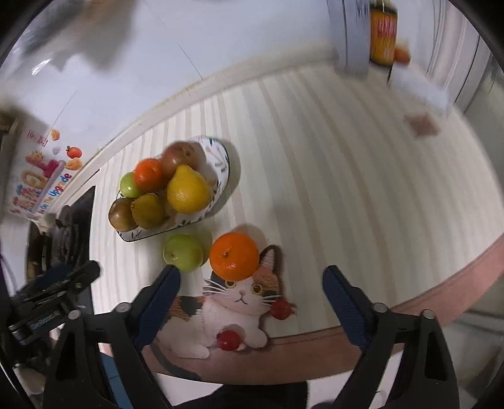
Which is smaller in the real world: the large orange @ [233, 256] or the dark red fruit @ [228, 340]?
A: the dark red fruit B: the large orange
Answer: A
The spot occupied by the red apple @ [181, 152] is where the green apple @ [182, 252] needs to end up; what move in the camera's left/right, up/down and forward/back directions gets it there?
A: left 1.8 cm, down 14.1 cm, forward 3.6 cm B: left 1.8 cm, up 14.1 cm, forward 3.6 cm
Answer: B
To put the dark red fruit @ [228, 340] at the green apple @ [182, 252], which way in the frame must it move? Pick up or down.
A: up B: down
Answer: A
Considering only the image's vertical axis, to reach the large orange @ [233, 256], which way does the dark red fruit @ [228, 340] need to move?
A: up B: down
Answer: A
